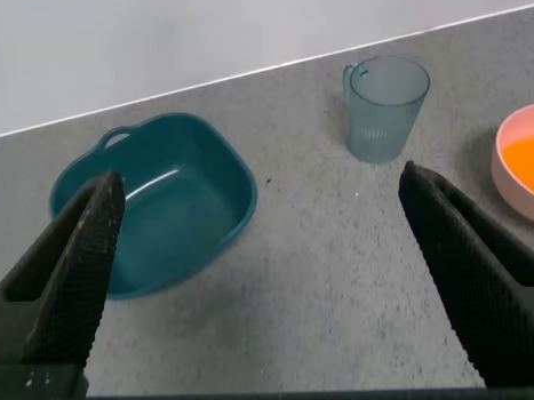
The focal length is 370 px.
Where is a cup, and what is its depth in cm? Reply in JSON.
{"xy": [387, 109], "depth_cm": 38.7}
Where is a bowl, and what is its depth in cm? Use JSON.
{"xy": [516, 189], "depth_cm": 35.7}
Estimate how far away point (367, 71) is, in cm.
43.3
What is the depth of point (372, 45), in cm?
59.8
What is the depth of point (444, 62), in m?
0.550
